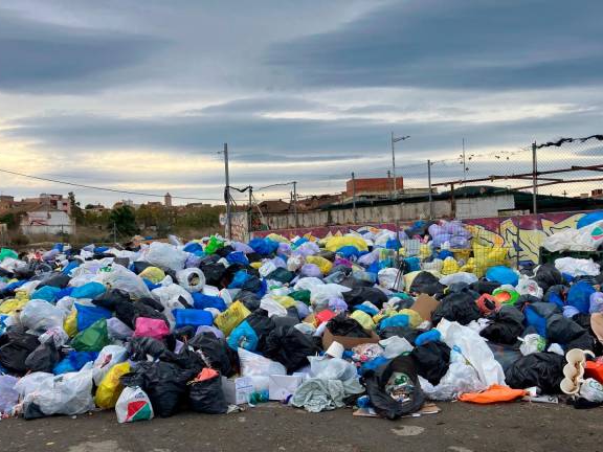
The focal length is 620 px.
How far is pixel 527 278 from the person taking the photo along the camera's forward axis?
8.59 metres

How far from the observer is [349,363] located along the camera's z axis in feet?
18.8

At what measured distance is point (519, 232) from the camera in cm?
1115

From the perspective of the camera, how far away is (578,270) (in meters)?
8.94

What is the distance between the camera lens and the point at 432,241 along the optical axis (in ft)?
38.4

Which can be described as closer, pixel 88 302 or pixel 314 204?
pixel 88 302

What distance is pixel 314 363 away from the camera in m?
5.81

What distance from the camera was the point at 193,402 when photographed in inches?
206

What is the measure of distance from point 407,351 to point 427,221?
6927mm

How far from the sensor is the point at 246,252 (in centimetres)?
1115

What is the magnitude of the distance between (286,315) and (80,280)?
114 inches

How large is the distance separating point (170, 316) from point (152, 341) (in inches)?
52.9

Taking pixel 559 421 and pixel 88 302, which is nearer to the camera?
pixel 559 421

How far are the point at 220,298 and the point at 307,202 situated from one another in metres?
12.1

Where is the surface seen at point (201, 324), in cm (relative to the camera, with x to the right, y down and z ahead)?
(-114, 112, 701)

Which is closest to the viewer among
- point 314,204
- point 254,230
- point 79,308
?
point 79,308

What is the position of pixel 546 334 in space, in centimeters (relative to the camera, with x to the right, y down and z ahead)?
(251, 111, 641)

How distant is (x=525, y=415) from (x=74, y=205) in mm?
44706

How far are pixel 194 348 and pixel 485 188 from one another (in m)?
11.3

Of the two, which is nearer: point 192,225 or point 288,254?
point 288,254

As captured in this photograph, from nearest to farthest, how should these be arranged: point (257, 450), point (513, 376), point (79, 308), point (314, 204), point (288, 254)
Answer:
point (257, 450) < point (513, 376) < point (79, 308) < point (288, 254) < point (314, 204)

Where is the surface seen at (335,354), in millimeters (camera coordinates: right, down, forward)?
(326, 1235, 5975)

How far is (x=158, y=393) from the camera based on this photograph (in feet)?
16.8
